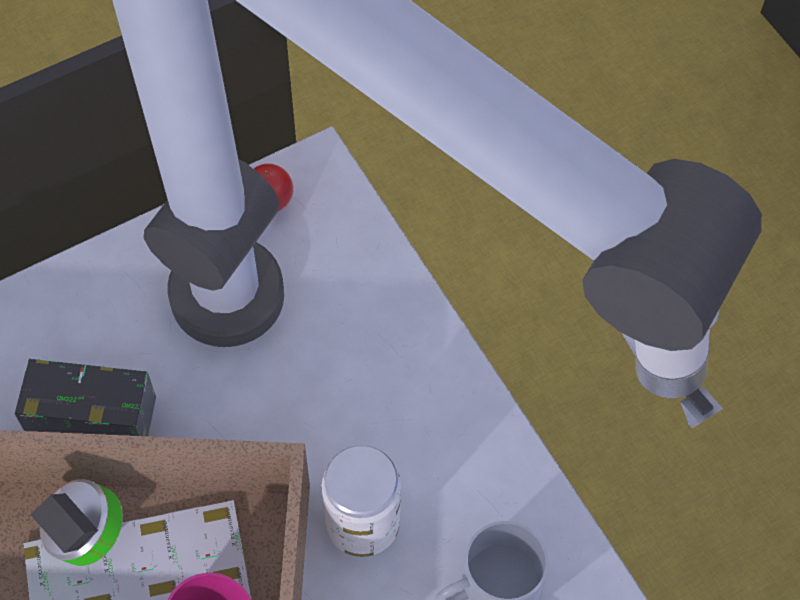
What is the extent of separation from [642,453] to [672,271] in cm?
157.9

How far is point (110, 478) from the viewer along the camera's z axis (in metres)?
1.574

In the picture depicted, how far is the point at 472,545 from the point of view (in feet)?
4.944

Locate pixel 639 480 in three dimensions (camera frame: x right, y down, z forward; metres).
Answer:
(0.421, 0.318, 2.580)

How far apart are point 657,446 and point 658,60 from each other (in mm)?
853

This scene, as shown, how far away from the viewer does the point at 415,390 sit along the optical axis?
1656 mm

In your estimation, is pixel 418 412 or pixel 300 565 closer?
pixel 300 565

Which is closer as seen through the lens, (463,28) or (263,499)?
(263,499)

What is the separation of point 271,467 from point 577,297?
1.322m

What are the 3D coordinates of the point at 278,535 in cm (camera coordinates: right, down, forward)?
(-13.0, 25.2, 157.2)

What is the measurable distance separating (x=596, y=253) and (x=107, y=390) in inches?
26.33

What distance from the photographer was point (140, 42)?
123.4 cm

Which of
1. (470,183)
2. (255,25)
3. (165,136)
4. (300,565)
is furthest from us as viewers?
(470,183)

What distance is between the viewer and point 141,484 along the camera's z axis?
5.206 feet

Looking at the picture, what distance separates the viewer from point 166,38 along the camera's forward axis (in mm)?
1227

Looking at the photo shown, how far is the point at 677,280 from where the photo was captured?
1.069 m

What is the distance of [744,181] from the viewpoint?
113.09 inches
